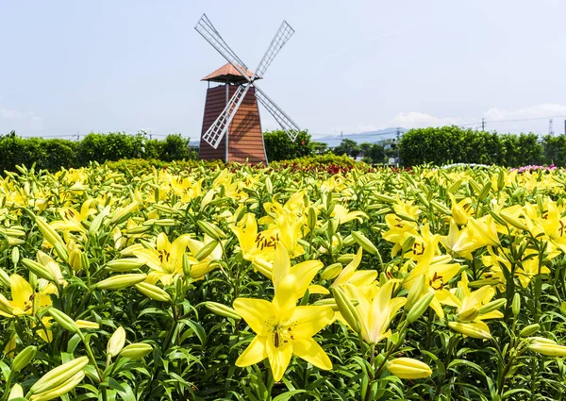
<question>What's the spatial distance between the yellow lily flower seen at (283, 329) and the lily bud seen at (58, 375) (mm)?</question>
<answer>~321 millimetres.</answer>
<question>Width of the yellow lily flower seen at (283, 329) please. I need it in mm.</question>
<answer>~161 millimetres.</answer>
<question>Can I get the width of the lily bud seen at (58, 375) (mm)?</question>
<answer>~23 millimetres.</answer>
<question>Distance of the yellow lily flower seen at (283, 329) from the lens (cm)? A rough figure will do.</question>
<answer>~115 centimetres.</answer>
